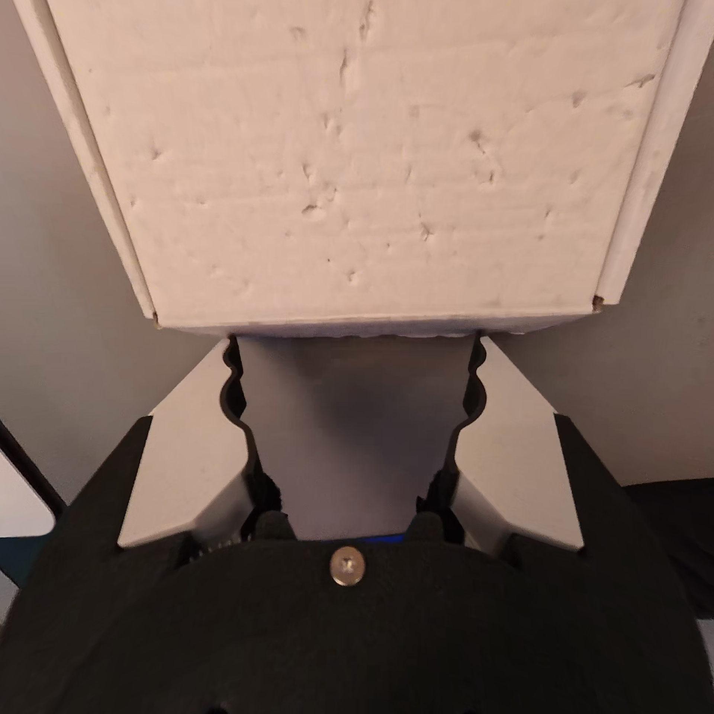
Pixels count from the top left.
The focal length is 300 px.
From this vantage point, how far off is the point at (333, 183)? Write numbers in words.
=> Eighty-three millimetres.
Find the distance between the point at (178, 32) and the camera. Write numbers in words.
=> Seventy-one millimetres.
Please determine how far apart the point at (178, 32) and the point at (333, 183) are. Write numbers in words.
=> Forty-seven millimetres.
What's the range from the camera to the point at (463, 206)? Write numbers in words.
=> Eighty-five millimetres.
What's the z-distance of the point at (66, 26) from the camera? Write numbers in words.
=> Seventy-one millimetres.
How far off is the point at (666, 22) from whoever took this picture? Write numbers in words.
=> Sixty-seven millimetres.
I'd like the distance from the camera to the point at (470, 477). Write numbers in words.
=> Sixty-eight millimetres.
